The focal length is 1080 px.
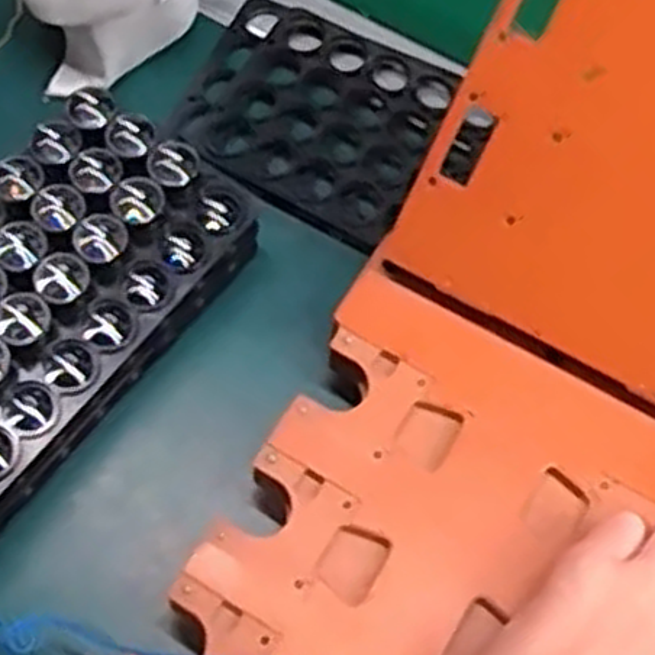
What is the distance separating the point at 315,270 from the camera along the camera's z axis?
49.1cm

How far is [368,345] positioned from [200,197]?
97 mm

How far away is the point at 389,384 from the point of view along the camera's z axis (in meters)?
0.440

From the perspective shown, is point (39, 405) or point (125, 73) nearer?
point (39, 405)

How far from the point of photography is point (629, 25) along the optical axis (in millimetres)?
388

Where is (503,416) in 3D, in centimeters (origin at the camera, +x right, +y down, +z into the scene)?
(6.9, 3.5, 43.6)

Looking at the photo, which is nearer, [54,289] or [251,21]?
[54,289]

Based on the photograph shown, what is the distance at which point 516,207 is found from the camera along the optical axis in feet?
1.390

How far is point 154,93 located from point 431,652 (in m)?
0.296

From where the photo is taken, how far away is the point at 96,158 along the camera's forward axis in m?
0.452

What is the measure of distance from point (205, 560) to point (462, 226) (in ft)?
0.536

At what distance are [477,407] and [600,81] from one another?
0.431 ft

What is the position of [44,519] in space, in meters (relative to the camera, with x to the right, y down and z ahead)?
(-0.118, 0.080, 0.438)

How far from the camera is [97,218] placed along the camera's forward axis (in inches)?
17.30

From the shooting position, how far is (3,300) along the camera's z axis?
1.374 feet

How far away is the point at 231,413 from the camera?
459 millimetres

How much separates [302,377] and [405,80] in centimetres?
16.4

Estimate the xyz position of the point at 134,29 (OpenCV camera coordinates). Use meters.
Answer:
(-0.091, -0.141, 0.505)

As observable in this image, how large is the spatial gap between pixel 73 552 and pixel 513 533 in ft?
0.573

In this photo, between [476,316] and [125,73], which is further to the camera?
[125,73]

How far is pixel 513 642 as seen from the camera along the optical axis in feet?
1.217
